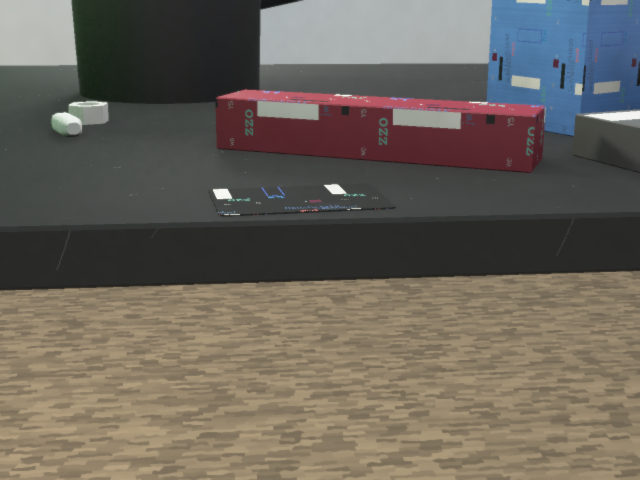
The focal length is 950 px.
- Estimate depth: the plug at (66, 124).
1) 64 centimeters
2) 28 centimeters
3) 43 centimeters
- 1
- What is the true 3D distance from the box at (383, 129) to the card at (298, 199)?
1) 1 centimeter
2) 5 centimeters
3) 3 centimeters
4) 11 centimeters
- 4
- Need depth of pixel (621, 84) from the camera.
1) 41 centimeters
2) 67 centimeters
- 2
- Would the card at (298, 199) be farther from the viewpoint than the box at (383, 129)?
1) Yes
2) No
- 2
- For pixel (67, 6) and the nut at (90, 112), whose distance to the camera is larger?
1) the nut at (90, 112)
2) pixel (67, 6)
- 2
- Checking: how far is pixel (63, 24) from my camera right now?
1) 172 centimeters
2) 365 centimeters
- 2
